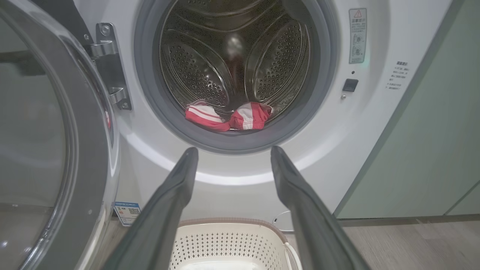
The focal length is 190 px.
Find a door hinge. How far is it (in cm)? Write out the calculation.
Pixel: (108, 67)
Edge pixels: (98, 23), (116, 103)
Size in pixels = sqrt((116 - 98)**2 + (103 - 23)**2) = 82 px
Physical size ~ 12.3 cm
Depth = focal length * physical size / size in pixels = 190 * 12.3 / 82 = 28.5 cm
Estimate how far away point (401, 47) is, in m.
0.282
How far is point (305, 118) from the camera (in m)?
0.374
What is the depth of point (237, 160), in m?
0.433
